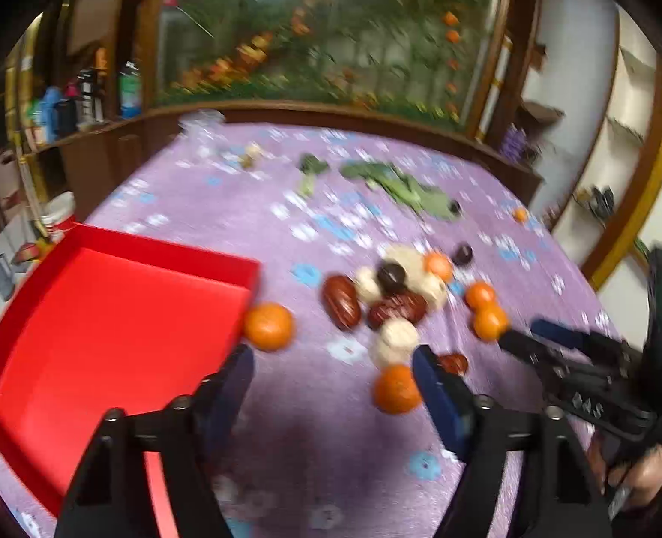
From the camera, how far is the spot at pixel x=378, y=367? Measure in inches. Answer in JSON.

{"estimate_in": 7.2}

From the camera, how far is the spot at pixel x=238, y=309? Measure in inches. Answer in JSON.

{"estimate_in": 7.8}

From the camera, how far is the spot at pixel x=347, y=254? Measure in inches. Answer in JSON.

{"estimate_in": 10.8}

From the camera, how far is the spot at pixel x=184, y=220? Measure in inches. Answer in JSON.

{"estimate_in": 11.0}

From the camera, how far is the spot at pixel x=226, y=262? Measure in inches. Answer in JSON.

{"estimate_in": 7.9}

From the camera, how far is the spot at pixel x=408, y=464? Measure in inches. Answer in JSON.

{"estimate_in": 5.1}

